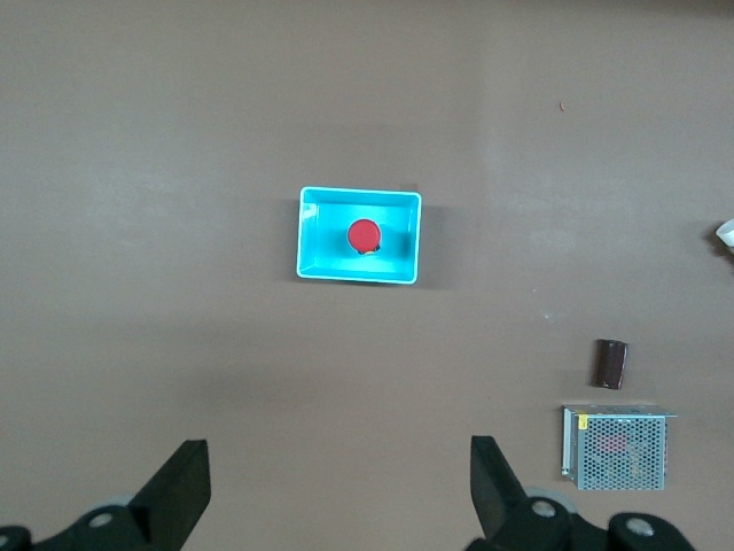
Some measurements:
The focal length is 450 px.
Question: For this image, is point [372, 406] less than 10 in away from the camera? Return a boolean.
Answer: False

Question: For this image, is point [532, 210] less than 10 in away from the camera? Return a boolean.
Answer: False

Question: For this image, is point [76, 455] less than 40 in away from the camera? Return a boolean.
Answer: True

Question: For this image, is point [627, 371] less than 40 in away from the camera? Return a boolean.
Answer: True

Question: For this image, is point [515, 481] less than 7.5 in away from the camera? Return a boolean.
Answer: True

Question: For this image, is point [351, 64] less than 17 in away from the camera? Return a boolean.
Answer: False

